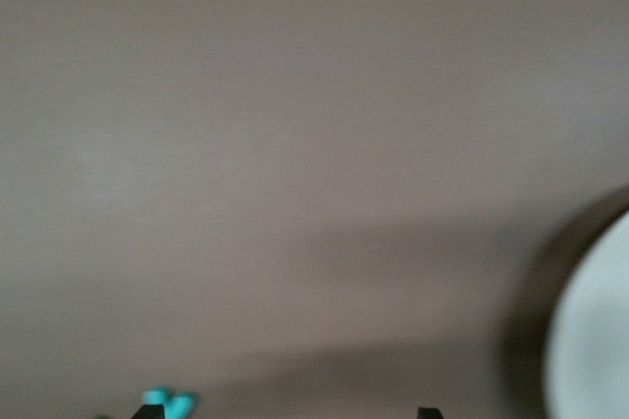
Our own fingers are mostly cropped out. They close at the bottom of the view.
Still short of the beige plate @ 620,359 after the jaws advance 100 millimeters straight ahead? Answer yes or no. no
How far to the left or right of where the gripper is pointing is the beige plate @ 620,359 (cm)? right 17.0 centimeters
